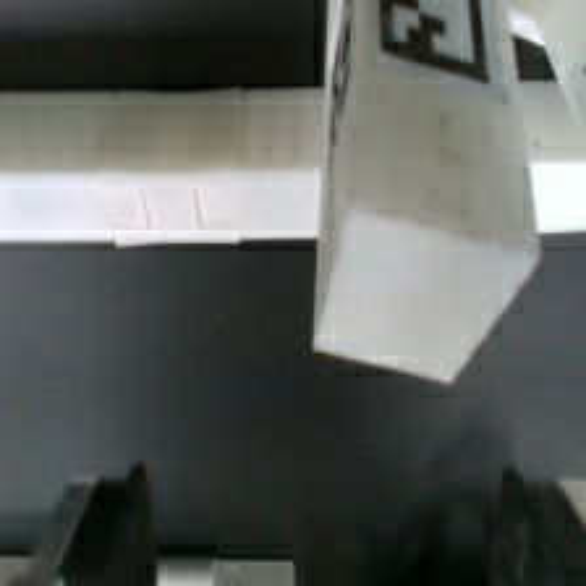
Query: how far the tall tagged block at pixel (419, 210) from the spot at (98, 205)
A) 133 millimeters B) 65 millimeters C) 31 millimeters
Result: A)
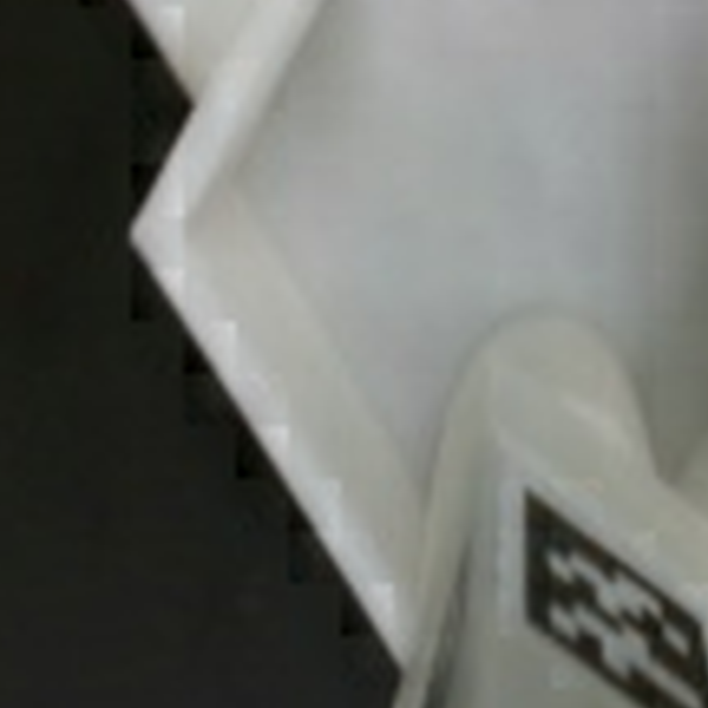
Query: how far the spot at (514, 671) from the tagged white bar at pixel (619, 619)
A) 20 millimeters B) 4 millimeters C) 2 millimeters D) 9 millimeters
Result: A)
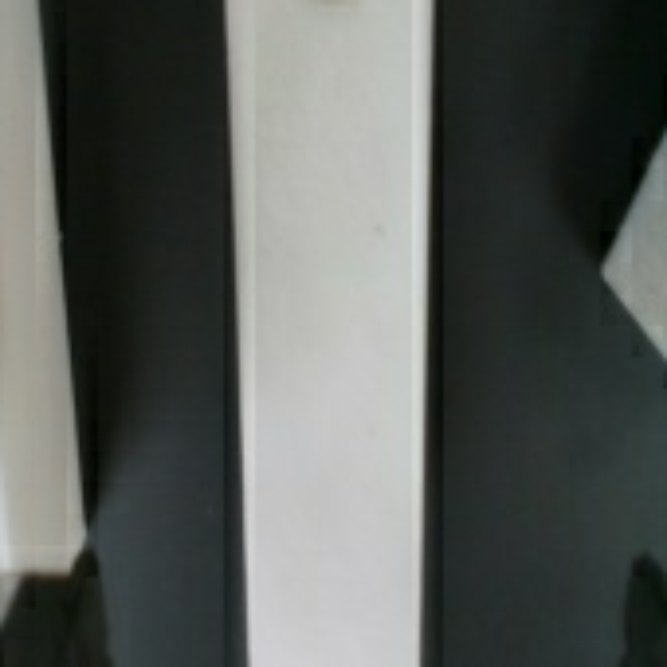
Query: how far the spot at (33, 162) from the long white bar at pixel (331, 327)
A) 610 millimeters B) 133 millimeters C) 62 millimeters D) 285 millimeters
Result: C)
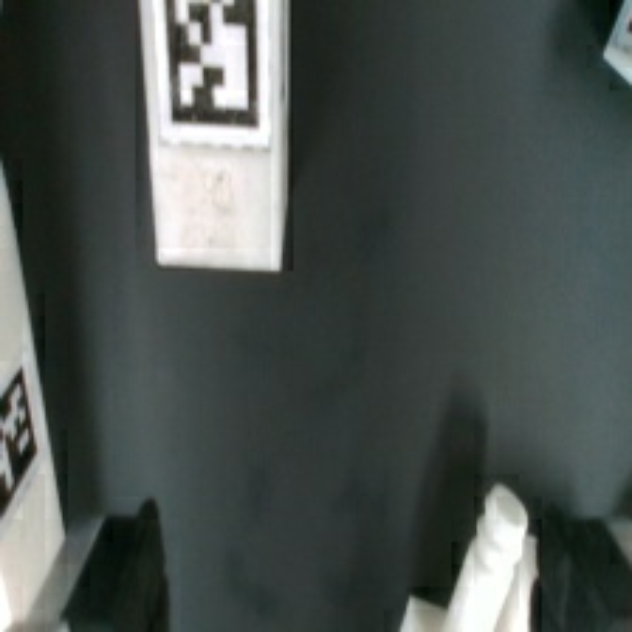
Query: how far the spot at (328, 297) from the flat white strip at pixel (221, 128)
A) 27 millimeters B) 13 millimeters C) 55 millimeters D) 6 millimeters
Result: C)
